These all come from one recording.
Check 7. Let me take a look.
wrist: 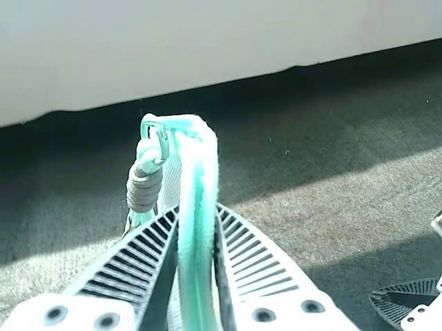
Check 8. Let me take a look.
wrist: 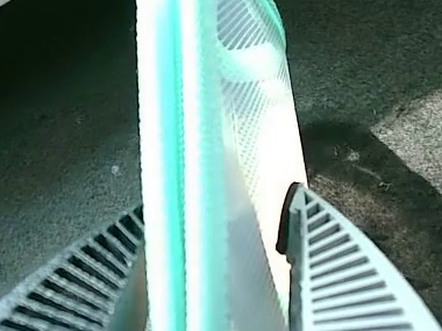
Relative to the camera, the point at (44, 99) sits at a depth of 29 centimeters.
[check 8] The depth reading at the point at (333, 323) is 9 centimeters.
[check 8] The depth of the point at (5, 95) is 30 centimeters.
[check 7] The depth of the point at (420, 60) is 109 centimeters.
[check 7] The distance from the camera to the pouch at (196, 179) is 12 centimeters.
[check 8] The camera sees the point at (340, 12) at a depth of 26 centimeters.
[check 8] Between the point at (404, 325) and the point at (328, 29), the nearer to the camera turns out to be the point at (404, 325).
